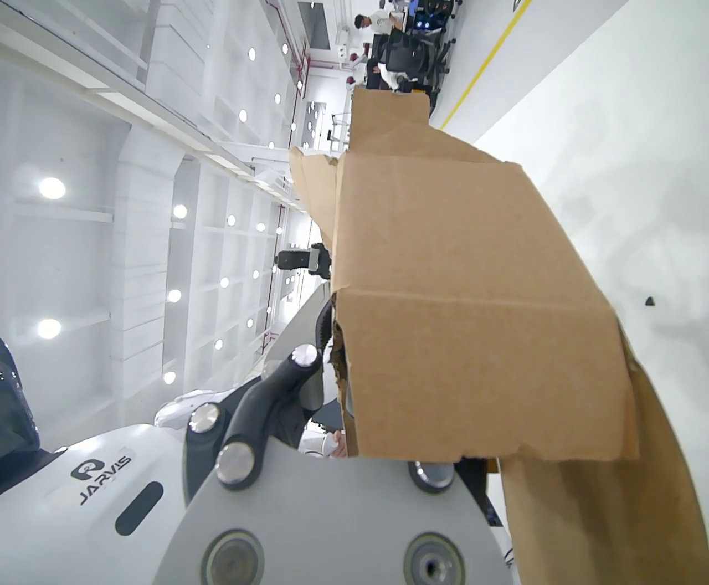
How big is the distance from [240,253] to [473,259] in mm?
6614

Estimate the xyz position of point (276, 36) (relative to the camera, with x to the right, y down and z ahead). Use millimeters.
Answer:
(-1711, -5508, 5541)

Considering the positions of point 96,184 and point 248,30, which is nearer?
point 96,184

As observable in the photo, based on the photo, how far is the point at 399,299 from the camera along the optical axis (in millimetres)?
65

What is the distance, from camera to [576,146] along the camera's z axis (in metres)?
0.274

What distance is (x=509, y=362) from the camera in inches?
2.43

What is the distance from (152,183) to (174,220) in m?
0.681

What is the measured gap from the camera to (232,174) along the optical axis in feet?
17.375

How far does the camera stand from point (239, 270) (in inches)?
241.11

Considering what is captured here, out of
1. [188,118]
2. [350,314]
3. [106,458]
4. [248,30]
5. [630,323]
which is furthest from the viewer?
[248,30]

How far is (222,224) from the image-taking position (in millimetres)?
5440

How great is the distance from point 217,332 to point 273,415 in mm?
6400

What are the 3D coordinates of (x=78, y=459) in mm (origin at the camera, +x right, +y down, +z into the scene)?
(-347, 225, 293)

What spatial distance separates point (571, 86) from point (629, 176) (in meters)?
0.153

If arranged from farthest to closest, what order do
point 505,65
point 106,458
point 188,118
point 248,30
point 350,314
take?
point 248,30 → point 188,118 → point 505,65 → point 106,458 → point 350,314

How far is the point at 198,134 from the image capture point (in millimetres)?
3979

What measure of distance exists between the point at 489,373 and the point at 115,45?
5380 mm

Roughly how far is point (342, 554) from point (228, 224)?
20.649ft

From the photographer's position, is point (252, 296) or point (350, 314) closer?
point (350, 314)

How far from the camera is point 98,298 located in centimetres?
374.0

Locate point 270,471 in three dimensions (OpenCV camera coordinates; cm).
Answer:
(-1.8, 4.2, 5.6)

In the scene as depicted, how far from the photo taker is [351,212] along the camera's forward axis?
3.45 inches

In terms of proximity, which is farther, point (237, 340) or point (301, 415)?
point (237, 340)
